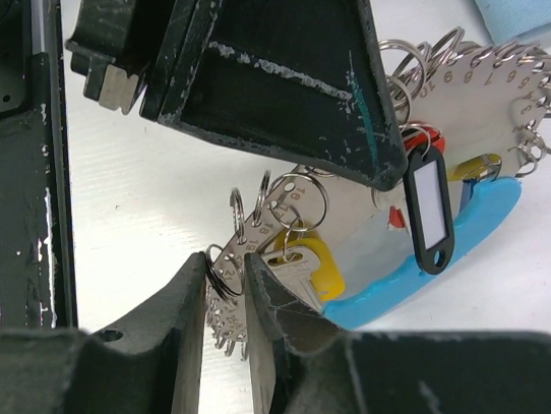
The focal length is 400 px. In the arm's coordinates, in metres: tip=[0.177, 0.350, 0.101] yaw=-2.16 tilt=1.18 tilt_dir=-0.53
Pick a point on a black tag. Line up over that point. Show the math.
Black tag: at (426, 178)
Where the gripper would land: (230, 265)
Error right in the picture ≈ 0.071 m
Error up in the picture ≈ 0.023 m
Picture right, in the arm's axes = (cos(yaw), sin(yaw)) = (cos(-2.16), sin(-2.16)) = (-0.556, -0.831)
Picture up, in the arm's axes = (-sin(yaw), cos(yaw)) = (0.831, -0.556)
Move = error right · picture right + error up · picture up = 0.071 · (-0.556, -0.831) + 0.023 · (0.831, -0.556) = (-0.020, -0.072) m
Goal = tip + move = (0.177, 0.350) + (-0.020, -0.072) = (0.157, 0.278) m
Distance to move = √((-0.020)² + (-0.072)²) = 0.075 m
Lined up before moving (within 0.02 m)? 0.075 ≥ 0.02, so no
